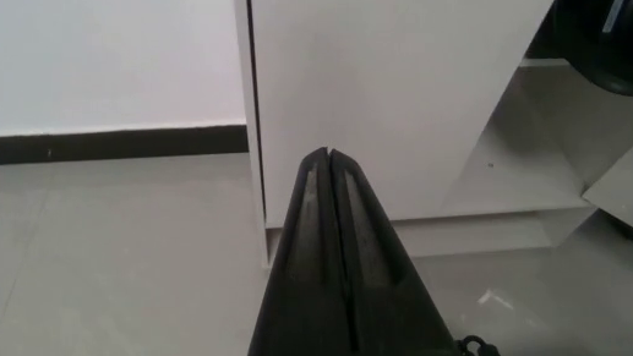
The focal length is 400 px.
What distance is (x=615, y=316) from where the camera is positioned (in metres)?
0.58

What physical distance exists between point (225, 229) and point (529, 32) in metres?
0.46

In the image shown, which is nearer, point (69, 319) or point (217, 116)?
point (69, 319)

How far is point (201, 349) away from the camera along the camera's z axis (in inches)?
19.50

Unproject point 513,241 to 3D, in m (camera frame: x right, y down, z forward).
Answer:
(0.303, 0.099, 0.630)

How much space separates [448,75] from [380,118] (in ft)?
0.22

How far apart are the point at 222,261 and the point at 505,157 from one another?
1.371ft

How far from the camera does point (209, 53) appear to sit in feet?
1.77

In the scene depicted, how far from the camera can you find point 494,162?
21.48 inches

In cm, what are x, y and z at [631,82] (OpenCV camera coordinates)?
(24.3, -7.4, 31.8)

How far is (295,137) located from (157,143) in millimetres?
367

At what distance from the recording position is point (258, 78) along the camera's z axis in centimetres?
30.5

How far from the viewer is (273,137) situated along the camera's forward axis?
0.36m

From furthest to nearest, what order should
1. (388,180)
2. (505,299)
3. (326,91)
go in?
1. (505,299)
2. (388,180)
3. (326,91)

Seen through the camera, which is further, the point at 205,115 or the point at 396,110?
the point at 205,115

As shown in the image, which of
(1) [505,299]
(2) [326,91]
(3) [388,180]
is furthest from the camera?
(1) [505,299]

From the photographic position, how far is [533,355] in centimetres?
53.9

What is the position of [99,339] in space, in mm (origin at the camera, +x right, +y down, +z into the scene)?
(-278, 207, 490)

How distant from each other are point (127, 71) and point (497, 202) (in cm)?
52.5

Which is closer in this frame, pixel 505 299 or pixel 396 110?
pixel 396 110

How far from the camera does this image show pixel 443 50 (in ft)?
1.02

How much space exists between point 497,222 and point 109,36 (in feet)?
2.04

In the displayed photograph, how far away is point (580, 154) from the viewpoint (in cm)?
52.8
